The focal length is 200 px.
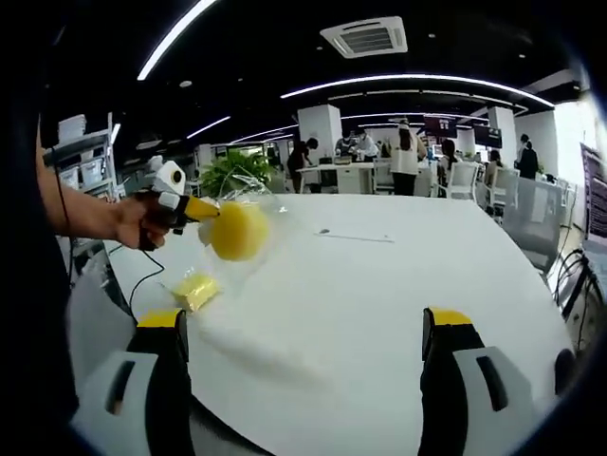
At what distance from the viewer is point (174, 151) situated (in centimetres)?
492.9

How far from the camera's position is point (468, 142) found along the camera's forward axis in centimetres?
440.8

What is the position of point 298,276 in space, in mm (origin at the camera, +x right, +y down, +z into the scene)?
(-15, 121, 454)

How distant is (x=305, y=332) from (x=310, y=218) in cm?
60.0

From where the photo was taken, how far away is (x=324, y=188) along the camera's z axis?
14.446 feet

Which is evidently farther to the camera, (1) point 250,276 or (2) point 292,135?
(2) point 292,135

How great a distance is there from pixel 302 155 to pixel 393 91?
2849 mm

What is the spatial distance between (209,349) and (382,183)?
336.4 cm

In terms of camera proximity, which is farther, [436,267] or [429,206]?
[429,206]

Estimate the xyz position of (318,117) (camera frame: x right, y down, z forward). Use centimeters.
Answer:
(35.8, -286.9, 481.4)

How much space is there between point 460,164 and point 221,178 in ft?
7.82

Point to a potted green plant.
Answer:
[232,171]

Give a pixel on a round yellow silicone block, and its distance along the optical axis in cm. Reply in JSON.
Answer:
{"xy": [237, 230], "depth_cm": 24.2}

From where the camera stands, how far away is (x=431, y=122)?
234.9 cm

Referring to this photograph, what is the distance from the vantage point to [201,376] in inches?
7.86

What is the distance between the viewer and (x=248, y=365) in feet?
0.76

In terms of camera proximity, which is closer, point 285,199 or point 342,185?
point 285,199

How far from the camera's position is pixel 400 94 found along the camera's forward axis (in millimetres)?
3943

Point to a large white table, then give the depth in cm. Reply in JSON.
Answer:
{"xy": [379, 285], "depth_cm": 38.5}

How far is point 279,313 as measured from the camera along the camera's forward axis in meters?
0.34

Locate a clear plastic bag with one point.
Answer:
[248, 203]
